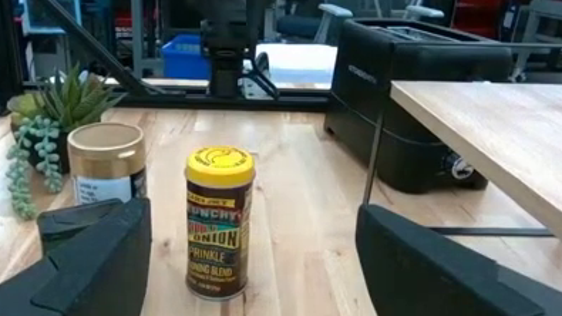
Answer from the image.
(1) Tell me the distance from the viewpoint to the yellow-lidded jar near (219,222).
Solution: 324 millimeters.
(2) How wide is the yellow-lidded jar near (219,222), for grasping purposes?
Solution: About 44 millimeters.
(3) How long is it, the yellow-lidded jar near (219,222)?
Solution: close to 115 millimeters
